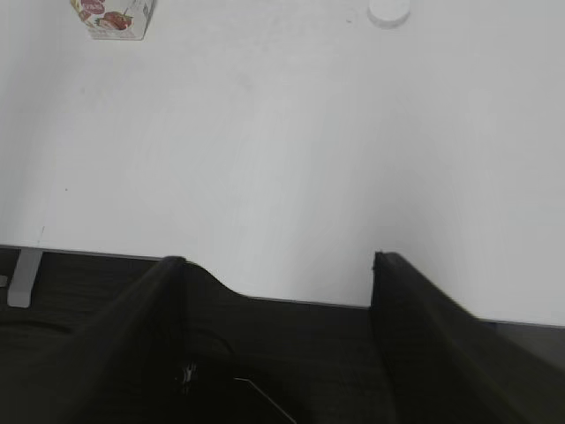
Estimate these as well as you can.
Q: I'm teleoperating. How do I nudge the gripper in its own frame to get to the bottle (millimetres)?
A: left: 148 mm, up: 53 mm, forward: 340 mm
Q: In a straight line, how far is the cap from the fingertips (millimetres)?
A: roughly 364 mm
